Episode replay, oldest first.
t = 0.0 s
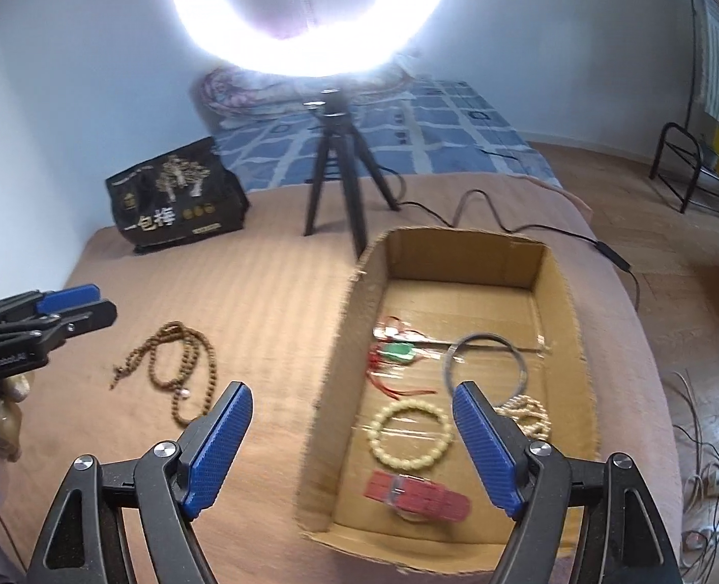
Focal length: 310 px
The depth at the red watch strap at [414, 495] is 138 mm.
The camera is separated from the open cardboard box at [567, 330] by 205 mm.
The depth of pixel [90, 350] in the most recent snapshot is 327 mm.
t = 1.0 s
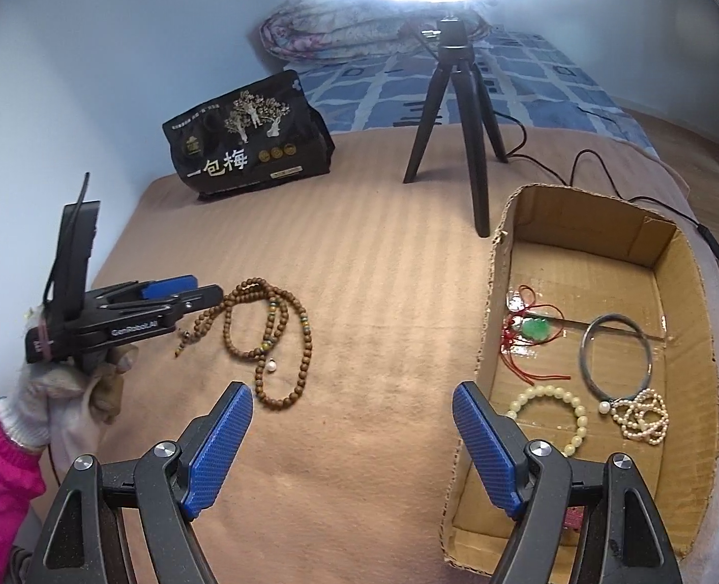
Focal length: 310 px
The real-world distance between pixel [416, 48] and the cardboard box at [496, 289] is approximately 955 mm.
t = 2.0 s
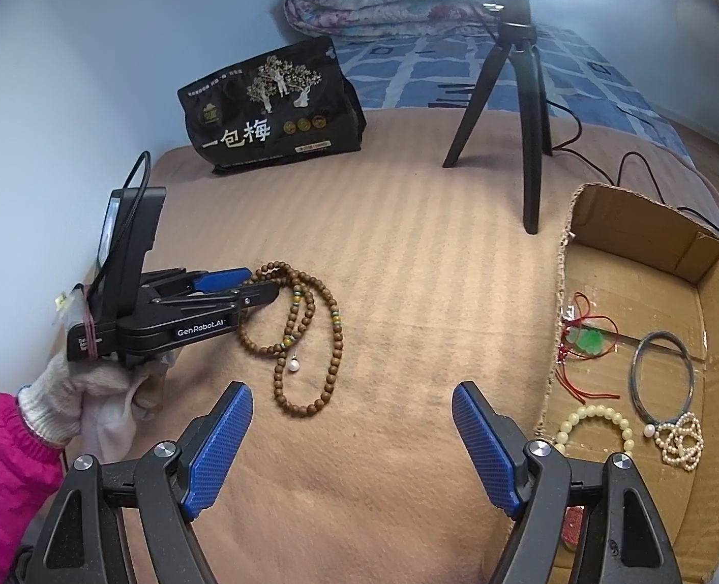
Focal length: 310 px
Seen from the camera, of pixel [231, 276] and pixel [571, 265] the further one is pixel [231, 276].
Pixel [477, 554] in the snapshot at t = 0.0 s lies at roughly 135 mm from the camera.
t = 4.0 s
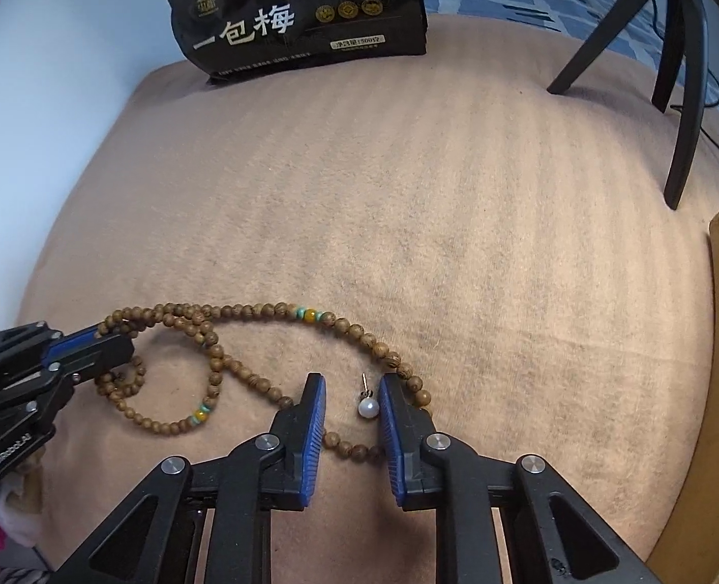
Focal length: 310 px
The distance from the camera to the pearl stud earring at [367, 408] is 118 mm.
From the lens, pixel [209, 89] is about 269 mm away.
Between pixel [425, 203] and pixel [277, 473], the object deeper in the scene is pixel [425, 203].
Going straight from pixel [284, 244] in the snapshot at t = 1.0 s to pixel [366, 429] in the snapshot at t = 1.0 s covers 222 mm.
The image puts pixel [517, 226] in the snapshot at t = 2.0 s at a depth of 248 mm.
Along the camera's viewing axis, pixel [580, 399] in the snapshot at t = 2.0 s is 156 mm out.
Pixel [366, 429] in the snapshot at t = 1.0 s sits 208 mm from the camera.
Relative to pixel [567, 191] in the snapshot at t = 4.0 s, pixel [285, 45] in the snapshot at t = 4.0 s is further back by 78 mm.
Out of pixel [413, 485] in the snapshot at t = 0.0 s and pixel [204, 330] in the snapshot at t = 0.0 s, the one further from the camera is pixel [204, 330] in the snapshot at t = 0.0 s.
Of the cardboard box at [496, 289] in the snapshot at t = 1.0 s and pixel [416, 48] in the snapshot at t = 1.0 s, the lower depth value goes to the cardboard box at [496, 289] in the snapshot at t = 1.0 s.
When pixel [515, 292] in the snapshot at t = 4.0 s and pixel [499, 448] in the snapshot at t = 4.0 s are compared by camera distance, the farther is pixel [515, 292] in the snapshot at t = 4.0 s.
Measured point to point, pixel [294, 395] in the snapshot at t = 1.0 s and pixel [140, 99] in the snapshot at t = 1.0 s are 744 mm apart.
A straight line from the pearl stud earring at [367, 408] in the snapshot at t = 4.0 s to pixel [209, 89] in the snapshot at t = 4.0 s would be 357 mm long.
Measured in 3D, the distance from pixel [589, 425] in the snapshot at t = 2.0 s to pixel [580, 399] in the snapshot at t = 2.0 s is 19 mm.
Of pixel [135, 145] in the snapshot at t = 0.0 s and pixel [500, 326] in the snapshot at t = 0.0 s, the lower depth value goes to pixel [500, 326] in the snapshot at t = 0.0 s.
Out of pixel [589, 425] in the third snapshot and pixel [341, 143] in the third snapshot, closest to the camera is pixel [589, 425] in the third snapshot.
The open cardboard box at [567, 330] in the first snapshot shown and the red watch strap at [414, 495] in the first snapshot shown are 168 mm apart.
